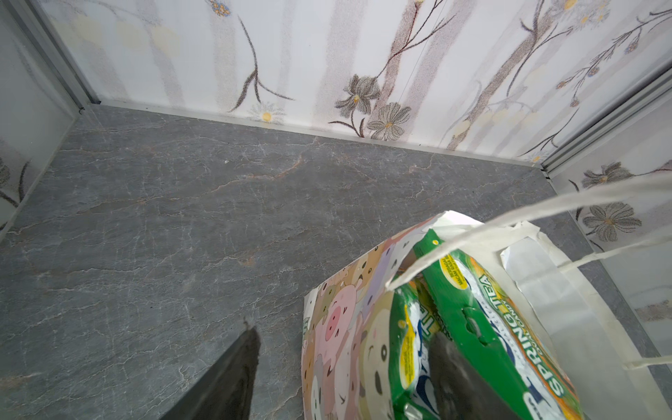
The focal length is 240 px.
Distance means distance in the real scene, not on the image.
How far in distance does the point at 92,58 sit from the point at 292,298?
19.27 inches

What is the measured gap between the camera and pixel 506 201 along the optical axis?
59.7 centimetres

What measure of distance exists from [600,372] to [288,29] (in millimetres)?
536

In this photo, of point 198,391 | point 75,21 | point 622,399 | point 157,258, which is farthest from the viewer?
point 75,21

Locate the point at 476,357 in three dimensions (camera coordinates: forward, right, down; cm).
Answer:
(12.3, 6.9, 7.3)

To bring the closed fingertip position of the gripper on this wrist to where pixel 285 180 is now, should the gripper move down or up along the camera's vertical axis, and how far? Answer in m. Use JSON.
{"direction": "up", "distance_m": 0.099}

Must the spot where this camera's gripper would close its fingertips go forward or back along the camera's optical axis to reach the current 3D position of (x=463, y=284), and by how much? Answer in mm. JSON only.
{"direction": "forward", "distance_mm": 51}

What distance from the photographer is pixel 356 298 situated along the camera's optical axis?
0.168 meters

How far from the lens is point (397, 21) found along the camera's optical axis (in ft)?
1.339

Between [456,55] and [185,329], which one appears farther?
[456,55]

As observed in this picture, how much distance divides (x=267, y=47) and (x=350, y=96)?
0.596 ft

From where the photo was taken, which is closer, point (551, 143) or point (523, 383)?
point (523, 383)

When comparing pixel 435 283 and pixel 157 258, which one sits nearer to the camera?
pixel 435 283

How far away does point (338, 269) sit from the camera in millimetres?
384

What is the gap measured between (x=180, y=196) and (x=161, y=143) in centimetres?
11.0

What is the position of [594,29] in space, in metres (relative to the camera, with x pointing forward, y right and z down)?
(0.465, 0.498, -0.331)

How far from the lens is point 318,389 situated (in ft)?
0.610

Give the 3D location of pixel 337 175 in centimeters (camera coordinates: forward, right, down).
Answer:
(48.2, -1.3, -6.2)

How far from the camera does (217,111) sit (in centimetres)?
48.8

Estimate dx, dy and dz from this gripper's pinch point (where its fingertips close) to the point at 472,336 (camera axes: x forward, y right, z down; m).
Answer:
(0.033, 0.071, 0.015)

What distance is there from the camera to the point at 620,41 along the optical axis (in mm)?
492

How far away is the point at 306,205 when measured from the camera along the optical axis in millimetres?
425

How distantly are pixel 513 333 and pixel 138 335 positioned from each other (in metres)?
0.377

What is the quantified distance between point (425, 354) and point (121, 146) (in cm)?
51.0

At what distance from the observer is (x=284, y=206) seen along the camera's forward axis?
1.351ft

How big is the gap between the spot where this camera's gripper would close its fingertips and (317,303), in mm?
167

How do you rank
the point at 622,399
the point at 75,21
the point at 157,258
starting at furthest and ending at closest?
1. the point at 75,21
2. the point at 157,258
3. the point at 622,399
